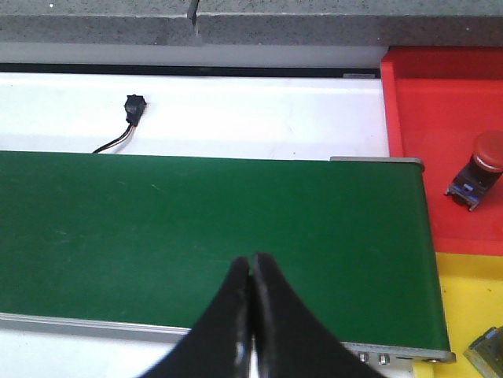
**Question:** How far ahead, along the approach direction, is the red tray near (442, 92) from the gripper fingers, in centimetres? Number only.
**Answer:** 36.6

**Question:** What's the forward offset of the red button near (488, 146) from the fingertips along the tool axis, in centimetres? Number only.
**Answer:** 21.7

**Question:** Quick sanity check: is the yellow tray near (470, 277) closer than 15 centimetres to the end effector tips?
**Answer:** no

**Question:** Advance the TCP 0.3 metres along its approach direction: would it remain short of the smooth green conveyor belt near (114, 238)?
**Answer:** no

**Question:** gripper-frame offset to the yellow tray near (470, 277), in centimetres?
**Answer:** right by 18.8 / down by 12.8 / forward by 19.2

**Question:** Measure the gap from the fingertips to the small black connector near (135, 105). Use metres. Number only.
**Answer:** 0.397

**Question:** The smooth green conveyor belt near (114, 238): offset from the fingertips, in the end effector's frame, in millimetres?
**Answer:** left by 114 / down by 85 / forward by 182

